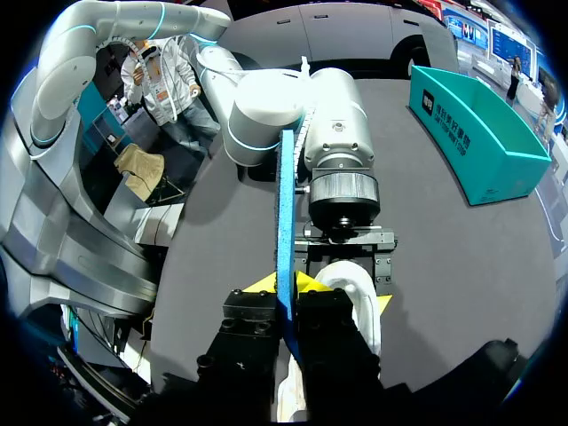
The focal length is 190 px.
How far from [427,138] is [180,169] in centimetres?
232.4

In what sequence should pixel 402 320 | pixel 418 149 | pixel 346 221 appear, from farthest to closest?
pixel 418 149 > pixel 402 320 > pixel 346 221

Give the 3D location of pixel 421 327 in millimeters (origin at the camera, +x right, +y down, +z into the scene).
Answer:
(180, 166, 165)

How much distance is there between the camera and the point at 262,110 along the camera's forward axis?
0.224m

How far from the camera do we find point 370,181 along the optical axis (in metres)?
0.152

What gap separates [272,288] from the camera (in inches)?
3.94

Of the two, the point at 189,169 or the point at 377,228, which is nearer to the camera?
the point at 377,228

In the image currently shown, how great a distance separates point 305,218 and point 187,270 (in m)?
0.240

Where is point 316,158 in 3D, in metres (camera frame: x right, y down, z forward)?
(0.036, -0.058, 0.229)

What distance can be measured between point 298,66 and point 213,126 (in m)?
1.510

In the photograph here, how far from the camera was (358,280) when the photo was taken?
0.136 meters

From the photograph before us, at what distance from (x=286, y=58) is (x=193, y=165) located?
1.713m

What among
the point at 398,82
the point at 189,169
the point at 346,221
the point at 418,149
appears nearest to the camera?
the point at 346,221

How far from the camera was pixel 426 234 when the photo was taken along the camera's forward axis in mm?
236

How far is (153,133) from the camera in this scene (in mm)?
2907

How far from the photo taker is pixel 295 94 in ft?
0.764

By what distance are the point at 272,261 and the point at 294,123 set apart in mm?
207

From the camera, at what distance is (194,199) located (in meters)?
0.409

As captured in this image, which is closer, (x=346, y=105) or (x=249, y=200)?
(x=346, y=105)

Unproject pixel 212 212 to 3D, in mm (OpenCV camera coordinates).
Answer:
(-156, 16, 369)

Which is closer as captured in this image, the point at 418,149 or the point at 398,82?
the point at 418,149

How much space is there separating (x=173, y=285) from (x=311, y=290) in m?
0.326

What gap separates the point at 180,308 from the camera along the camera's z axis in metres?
0.262
